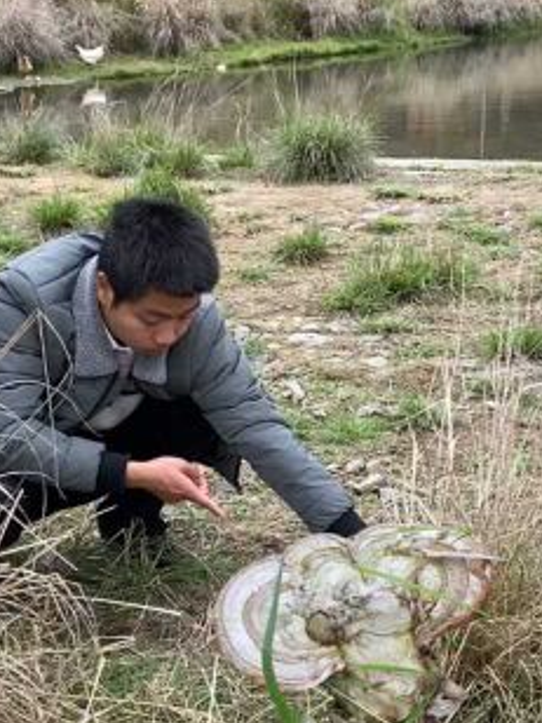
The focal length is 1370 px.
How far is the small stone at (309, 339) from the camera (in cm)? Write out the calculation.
Edge pixels: (285, 339), (332, 339)
Physical size ≈ 14.1 cm
Size in the image = 332 - 285 = 47 px
Depth = focal length × physical size / size in the image = 1370 × 14.1 / 47 = 411.0 cm
